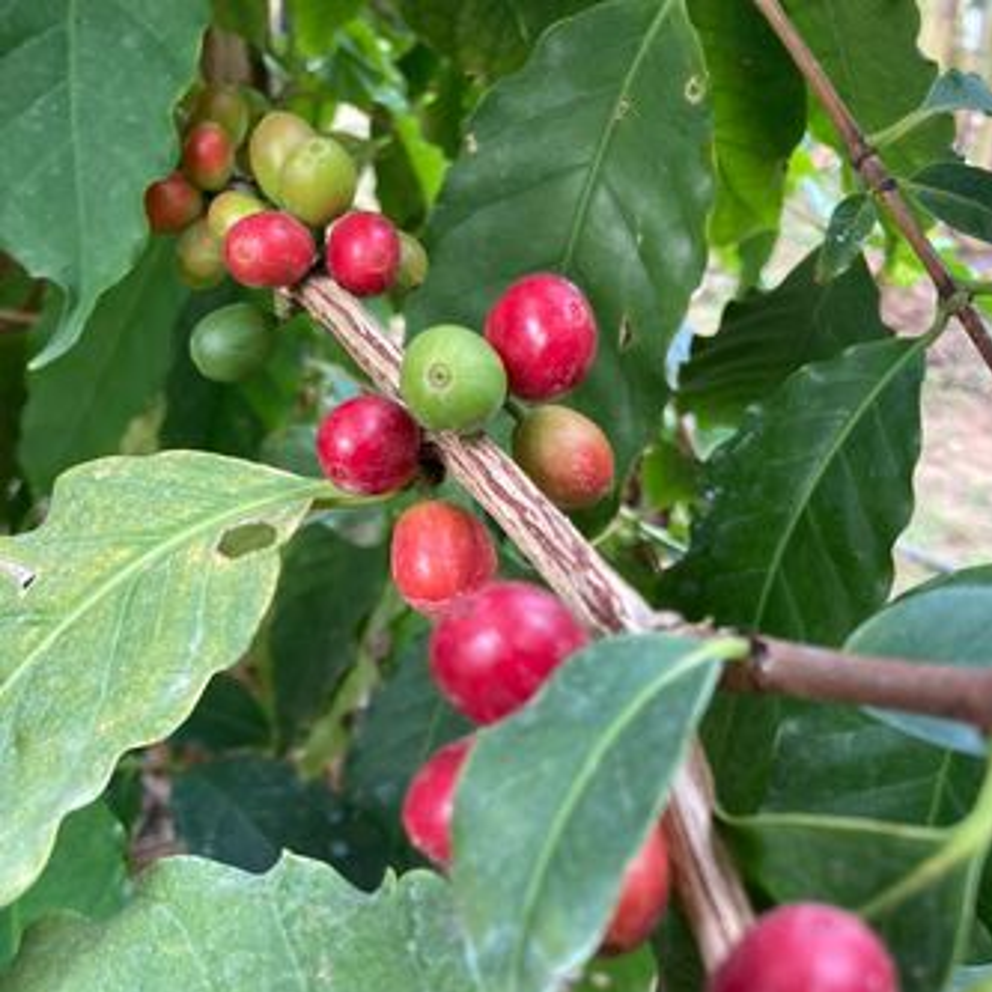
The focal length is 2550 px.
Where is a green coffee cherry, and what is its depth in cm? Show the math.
Position in the image: (451, 379)
Edge pixels: (412, 341), (490, 418)
Apparent size = √((490 - 412)² + (418 - 341)²) = 110 px
Physical size ≈ 1.2 cm
Depth = focal length · physical size / apparent size = 2550 · 1.2 / 110 = 27.8 cm
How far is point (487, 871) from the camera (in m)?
0.205
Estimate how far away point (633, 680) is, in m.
0.211
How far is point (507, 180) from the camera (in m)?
0.356
